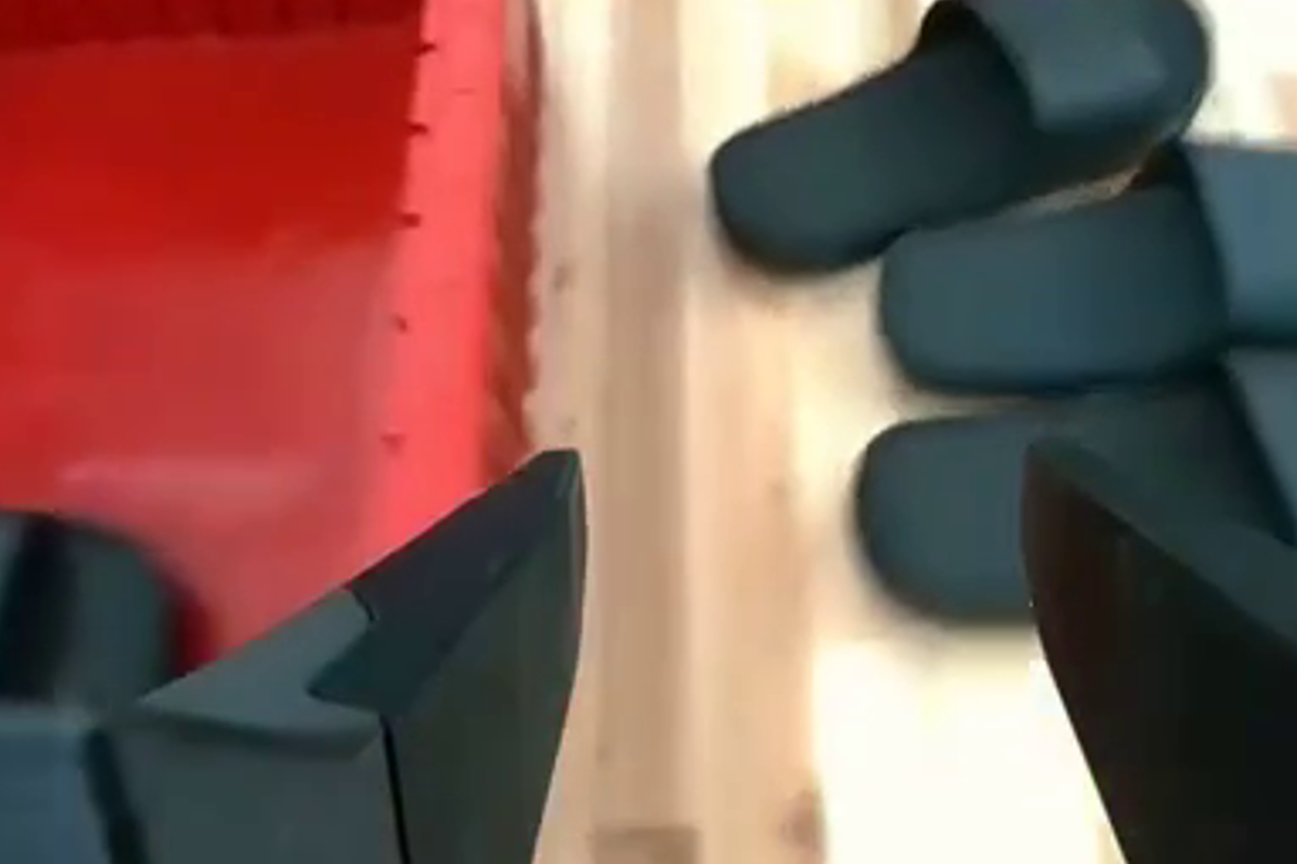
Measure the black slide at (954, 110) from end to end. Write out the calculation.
Physical size ≈ 24.6 cm
Endpoints: (714, 192), (1201, 27)
Size in the image = √((1201 − 714)² + (192 − 27)²) = 514 px
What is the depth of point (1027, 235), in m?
0.471
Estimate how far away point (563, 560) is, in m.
0.092
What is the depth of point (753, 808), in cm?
38.3
